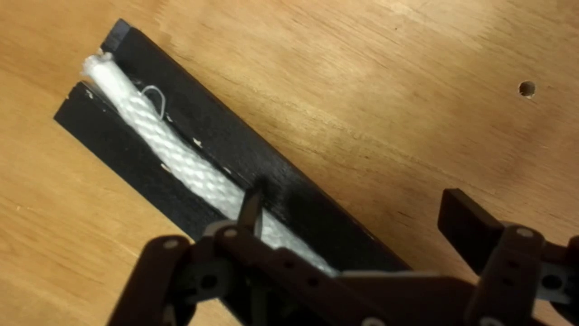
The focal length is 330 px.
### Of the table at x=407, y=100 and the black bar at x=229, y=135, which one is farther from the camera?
the table

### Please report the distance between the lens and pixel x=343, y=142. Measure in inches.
approximately 8.9 in

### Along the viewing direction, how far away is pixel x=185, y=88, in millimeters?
approximately 171 mm

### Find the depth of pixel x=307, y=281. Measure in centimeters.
approximately 8.4 cm

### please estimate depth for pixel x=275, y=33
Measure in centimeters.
approximately 22.2 cm

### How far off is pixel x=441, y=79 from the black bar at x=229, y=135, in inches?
approximately 5.6 in

